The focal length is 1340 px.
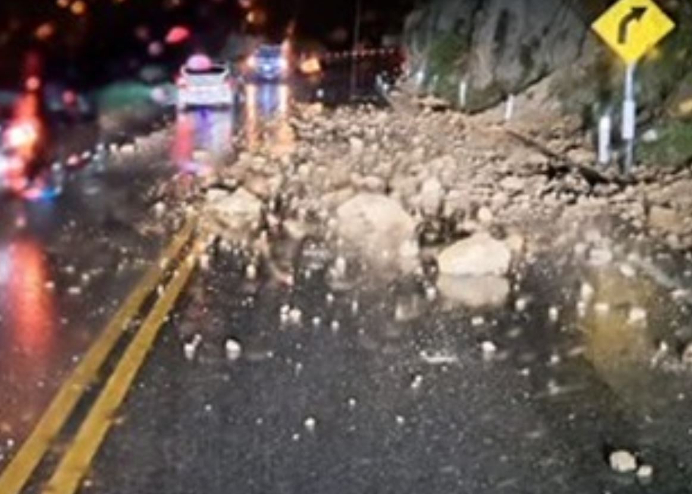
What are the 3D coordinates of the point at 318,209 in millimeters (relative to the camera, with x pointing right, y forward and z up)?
(-358, 17136, 485)

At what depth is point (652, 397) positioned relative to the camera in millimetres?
8157

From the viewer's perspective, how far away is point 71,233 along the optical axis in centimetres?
1519

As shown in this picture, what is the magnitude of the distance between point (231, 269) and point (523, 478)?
6471mm

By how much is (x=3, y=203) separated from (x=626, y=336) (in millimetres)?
10391

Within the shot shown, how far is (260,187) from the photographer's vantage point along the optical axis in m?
19.5

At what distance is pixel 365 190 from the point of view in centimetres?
1834

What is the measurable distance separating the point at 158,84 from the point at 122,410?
151ft

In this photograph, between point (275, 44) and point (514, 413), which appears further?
point (275, 44)

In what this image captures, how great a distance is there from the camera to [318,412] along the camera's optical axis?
7.72 metres

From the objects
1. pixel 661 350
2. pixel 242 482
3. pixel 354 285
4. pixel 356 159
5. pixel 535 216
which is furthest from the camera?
pixel 356 159

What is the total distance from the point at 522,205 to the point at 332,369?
29.2ft

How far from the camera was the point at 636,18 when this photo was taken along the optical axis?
63.2ft

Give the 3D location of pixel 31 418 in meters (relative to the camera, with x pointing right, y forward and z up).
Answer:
(-1.79, 7.63, -0.97)

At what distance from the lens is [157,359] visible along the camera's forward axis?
29.6ft

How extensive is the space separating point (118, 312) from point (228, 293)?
120 centimetres

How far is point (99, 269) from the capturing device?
12706 mm

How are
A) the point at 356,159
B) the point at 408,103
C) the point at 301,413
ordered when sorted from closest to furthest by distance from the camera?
1. the point at 301,413
2. the point at 356,159
3. the point at 408,103

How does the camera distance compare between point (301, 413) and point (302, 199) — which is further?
point (302, 199)

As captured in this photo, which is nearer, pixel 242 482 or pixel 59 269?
pixel 242 482

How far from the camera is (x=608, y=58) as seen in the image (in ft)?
95.0

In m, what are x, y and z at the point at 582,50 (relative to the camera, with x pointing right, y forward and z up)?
(5.60, 31.55, 4.66)

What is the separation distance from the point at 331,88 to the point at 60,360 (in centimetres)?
4675
